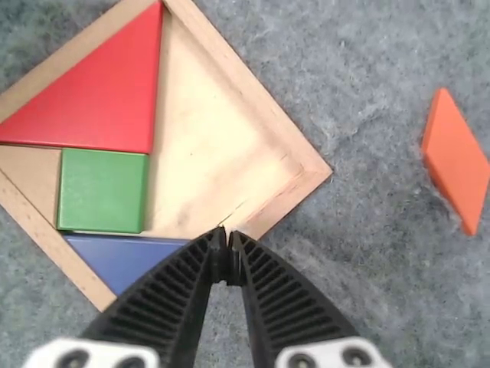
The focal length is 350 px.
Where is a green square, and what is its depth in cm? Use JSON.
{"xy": [103, 189], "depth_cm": 15.6}
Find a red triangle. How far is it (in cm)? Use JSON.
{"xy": [100, 100], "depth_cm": 15.7}
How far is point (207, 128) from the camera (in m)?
0.17
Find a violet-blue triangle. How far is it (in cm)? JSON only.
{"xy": [125, 256], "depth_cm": 15.9}
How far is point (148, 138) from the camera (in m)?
0.16
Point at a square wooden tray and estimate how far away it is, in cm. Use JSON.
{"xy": [246, 80], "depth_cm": 16.9}
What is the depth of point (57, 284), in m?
0.16
